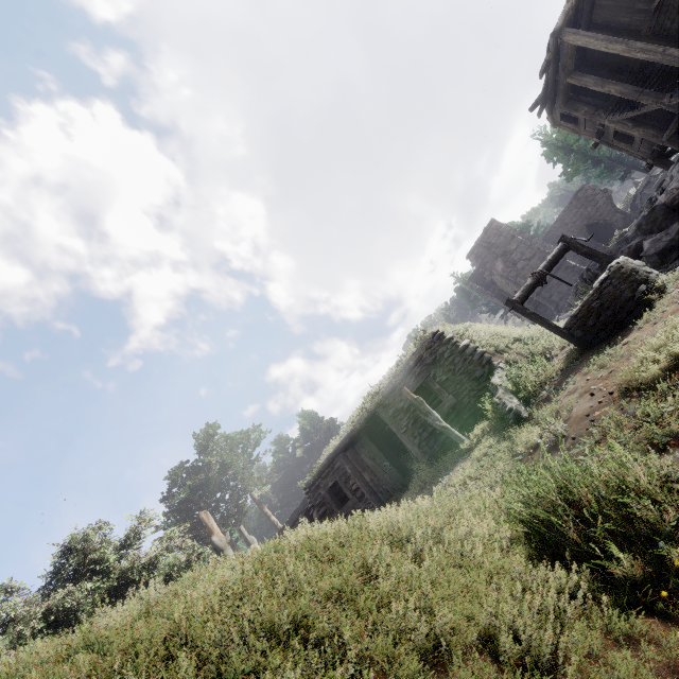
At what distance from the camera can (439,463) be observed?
984 cm

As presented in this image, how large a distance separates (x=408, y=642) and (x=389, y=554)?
28.0 inches

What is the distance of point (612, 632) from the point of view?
2.03 m

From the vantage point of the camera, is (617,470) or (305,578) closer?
(305,578)

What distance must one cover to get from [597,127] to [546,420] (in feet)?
62.9

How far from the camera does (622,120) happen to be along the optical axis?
16141 millimetres

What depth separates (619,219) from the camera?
2783 centimetres

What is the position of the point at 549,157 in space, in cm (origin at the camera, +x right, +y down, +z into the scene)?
(2093, -1817, 3391)

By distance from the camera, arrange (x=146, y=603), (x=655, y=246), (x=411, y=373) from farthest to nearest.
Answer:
1. (x=411, y=373)
2. (x=655, y=246)
3. (x=146, y=603)

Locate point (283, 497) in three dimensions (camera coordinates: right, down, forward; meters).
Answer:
(-8.22, 23.25, 50.09)

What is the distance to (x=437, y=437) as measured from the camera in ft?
35.4

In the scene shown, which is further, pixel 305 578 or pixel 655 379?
pixel 655 379

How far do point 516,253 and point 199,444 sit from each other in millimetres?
29159

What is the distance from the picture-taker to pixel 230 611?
6.17 ft

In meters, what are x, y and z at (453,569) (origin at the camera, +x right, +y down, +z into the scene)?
(0.85, 1.70, 2.52)

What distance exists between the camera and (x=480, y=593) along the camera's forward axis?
2.37 meters

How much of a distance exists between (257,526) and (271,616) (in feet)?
165

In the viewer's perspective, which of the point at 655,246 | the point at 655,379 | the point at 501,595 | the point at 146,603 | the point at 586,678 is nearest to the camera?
the point at 586,678

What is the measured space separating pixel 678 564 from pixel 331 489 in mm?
13187

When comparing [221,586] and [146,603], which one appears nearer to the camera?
[221,586]

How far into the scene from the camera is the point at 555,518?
2.87 m

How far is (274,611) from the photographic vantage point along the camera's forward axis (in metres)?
2.05

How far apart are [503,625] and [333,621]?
3.27ft
